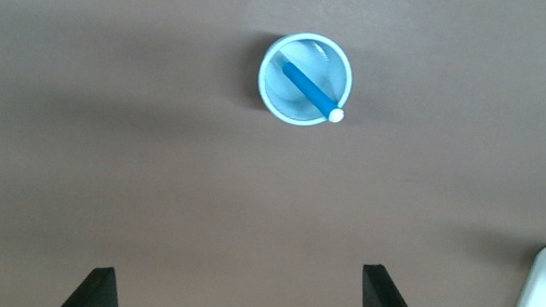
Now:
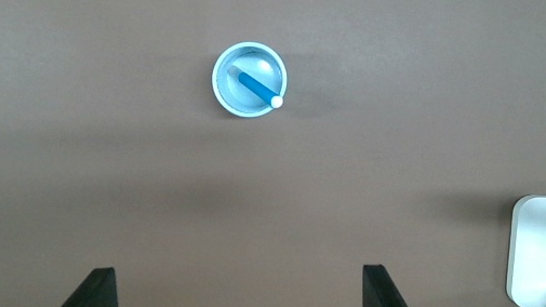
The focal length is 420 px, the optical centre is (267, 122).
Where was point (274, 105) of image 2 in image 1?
[331, 118]
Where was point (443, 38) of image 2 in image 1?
[519, 61]
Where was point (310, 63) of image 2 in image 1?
[365, 62]
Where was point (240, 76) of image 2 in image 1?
[286, 68]
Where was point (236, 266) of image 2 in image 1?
[234, 270]
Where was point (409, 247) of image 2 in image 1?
[423, 276]
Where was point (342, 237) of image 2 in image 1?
[356, 256]
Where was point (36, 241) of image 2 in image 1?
[4, 211]
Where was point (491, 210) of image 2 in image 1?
[515, 252]
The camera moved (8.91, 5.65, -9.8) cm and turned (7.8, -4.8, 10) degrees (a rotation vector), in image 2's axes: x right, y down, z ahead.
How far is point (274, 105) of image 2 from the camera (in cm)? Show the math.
In image 1: (331, 118)
Lens distortion: small
With the camera's turn undone = (331, 118) rotated by (-7.8, 4.8, -10) degrees = (371, 161)
Disparity in x = 371 − 274 = 97 px
Pixels from centre = 371 − 267 = 104 px
Depth = (focal length × move right − pixels from centre × move ahead) / disparity = (420 × 8.91 − 104 × (-9.8)) / 97 = (3742.2 − (-1019.2)) / 97 = 4761.4 / 97 = 49.1 cm
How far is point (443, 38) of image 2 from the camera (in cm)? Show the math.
In image 1: (519, 61)
Lens distortion: small
With the camera's turn undone = (519, 61) rotated by (-7.8, 4.8, -10) degrees = (554, 69)
Disparity in x = 554 − 443 = 111 px
Pixels from centre = 554 − 267 = 287 px
Depth = (focal length × move right − pixels from centre × move ahead) / disparity = (420 × 8.91 − 287 × (-9.8)) / 111 = (3742.2 − (-2812.6)) / 111 = 6554.8 / 111 = 59.1 cm
